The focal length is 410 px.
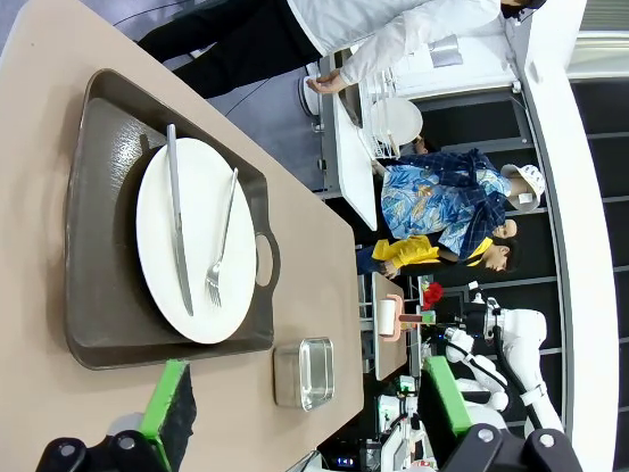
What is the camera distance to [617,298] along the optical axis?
3528 mm

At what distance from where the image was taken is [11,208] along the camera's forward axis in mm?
268

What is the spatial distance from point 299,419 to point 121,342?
1.601 ft

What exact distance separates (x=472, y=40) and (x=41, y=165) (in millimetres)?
5567

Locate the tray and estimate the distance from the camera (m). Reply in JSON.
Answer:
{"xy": [98, 305], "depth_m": 0.348}

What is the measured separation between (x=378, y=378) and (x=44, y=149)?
1978 millimetres

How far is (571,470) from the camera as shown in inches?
2.88

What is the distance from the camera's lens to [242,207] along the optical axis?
1.970 feet

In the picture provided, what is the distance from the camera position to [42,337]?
280 mm

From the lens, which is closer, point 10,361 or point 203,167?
point 10,361

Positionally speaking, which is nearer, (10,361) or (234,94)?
(10,361)

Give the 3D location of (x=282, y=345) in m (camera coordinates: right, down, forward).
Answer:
(-0.057, 0.196, 0.725)

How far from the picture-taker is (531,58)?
416.2 cm

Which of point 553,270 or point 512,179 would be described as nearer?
point 512,179

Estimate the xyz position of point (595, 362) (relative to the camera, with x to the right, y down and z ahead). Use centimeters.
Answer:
(298.0, 128.9, 351.7)

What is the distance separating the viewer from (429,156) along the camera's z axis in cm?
210.9

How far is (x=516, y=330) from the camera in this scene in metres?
0.949

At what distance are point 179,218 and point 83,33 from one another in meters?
0.236
